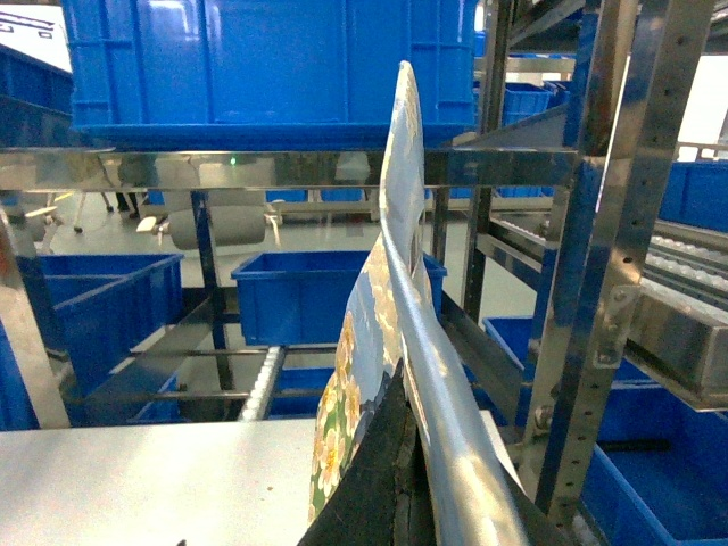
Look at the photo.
Query: the depth at the spot at pixel (265, 341) in centimeters?
Result: 102.8 centimetres
Query: Estimate how far from the lens the spot at pixel (580, 87) is. Answer in centimeters.
Result: 47.2 centimetres
Query: Let me know the depth of the spot at pixel (498, 231). Answer in centimeters.
Result: 117.8 centimetres
Query: Need depth of the spot at pixel (411, 461) from the camera. Answer in centimeters.
Result: 7.2 centimetres
Query: Please determine how far apart the spot at pixel (265, 341) and the spot at pixel (156, 132) are. Answer in centimeters.
Result: 64.5 centimetres
Query: The spot at pixel (145, 82) is how far from the camera in centimeters?
Result: 43.8 centimetres
